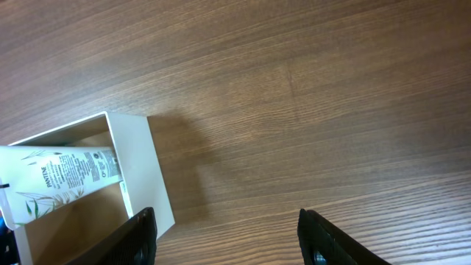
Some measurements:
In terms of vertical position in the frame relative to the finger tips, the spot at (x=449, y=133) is further up.
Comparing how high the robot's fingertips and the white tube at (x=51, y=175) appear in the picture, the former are lower.
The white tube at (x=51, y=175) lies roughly 23.2 cm from the fingertips.
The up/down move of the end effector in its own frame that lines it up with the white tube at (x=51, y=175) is 6.8 cm down.
